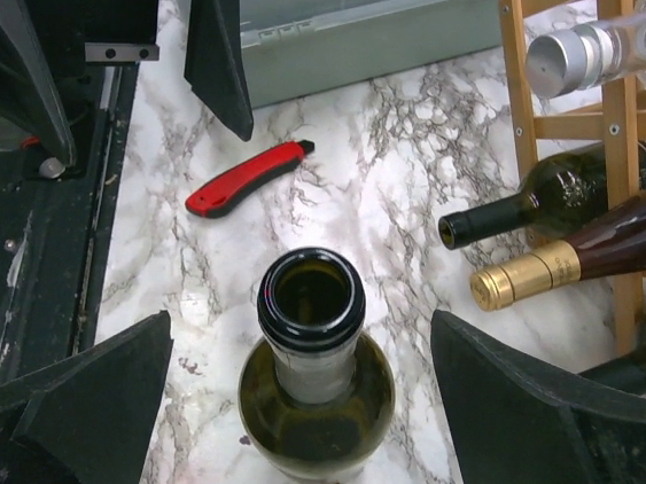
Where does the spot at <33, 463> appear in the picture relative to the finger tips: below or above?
Below.
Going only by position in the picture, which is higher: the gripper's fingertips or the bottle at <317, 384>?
The gripper's fingertips.
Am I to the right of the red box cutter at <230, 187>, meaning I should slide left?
Yes.
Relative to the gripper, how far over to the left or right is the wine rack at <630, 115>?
Right by 22.0 centimetres.
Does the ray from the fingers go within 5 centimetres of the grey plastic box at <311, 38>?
No.
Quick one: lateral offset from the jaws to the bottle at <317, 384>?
Right by 0.6 centimetres.
